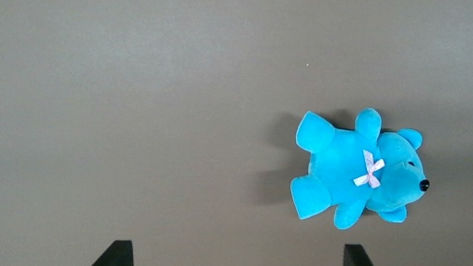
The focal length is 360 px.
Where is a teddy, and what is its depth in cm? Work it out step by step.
Location: (370, 168)
Endpoints: (307, 171), (422, 164)
Apparent span = sqrt((422 - 307)^2 + (171 - 164)^2) = 115 px
True span: about 16.2 cm
Depth = focal length * true span / apparent span = 360 * 16.2 / 115 = 50.7 cm
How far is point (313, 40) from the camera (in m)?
0.516
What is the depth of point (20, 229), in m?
0.589
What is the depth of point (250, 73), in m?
0.529
